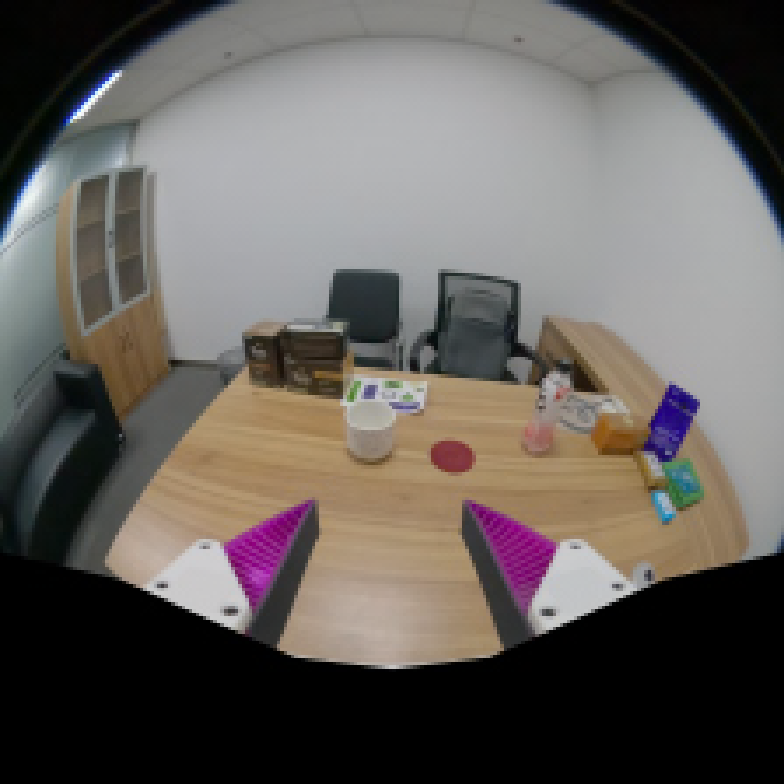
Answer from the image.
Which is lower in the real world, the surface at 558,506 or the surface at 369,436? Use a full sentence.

The one that's lower is the surface at 558,506.

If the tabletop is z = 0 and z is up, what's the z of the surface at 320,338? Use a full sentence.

The surface at 320,338 is 15.3 cm above the tabletop.

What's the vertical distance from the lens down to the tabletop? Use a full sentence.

The camera is 42.4 cm above the tabletop.

